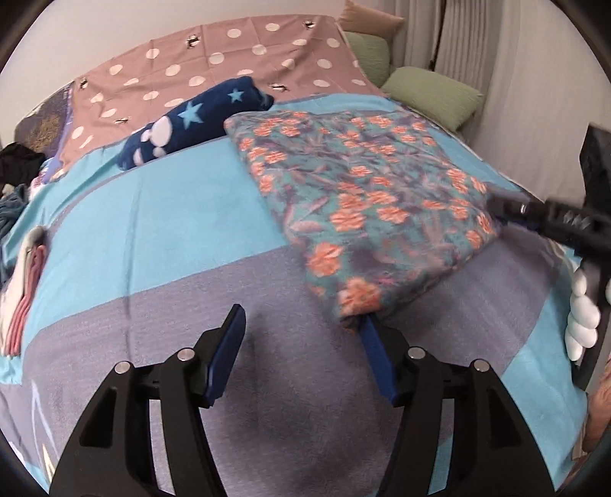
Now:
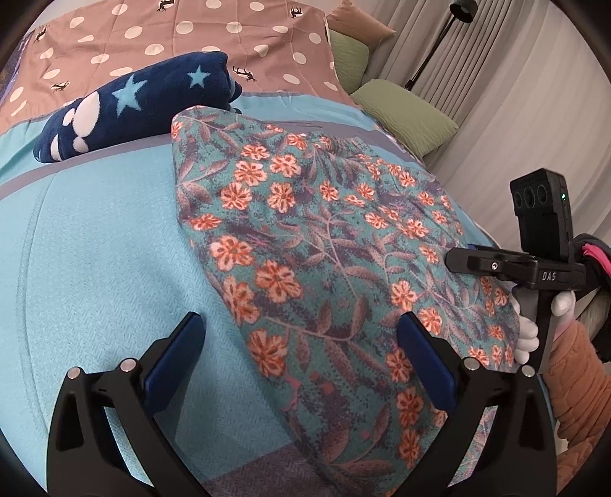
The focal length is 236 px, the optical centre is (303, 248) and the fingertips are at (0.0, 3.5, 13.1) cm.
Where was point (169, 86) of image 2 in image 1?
[218, 104]
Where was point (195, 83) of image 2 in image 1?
[235, 99]
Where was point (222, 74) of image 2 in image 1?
[251, 90]
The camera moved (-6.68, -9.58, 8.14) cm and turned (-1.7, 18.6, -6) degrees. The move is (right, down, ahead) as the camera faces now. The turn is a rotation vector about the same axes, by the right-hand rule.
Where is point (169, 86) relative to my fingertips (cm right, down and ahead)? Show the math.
In image 1: (218, 104)
Lens distortion: too large to triangulate
Depth by eye ≈ 18.2 cm
Right of the camera ≈ -14.8 cm
Down from the camera ≈ -17.8 cm
From the fingertips = (right, down, depth) - fingertips = (-14.8, -17.8, 18.2) - (0.0, 3.5, 13.1) = (-14.8, -21.3, 5.1) cm
Is that point where the fingertips would close? no
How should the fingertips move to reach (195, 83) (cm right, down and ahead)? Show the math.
In image 1: (235, 99)
Lens distortion: too large to triangulate
Depth by eye ≈ 18.9 cm
Right of the camera ≈ -11.7 cm
Down from the camera ≈ -17.9 cm
From the fingertips = (right, down, depth) - fingertips = (-11.7, -17.9, 18.9) - (0.0, 3.5, 13.1) = (-11.7, -21.4, 5.8) cm
Is that point where the fingertips would close? no
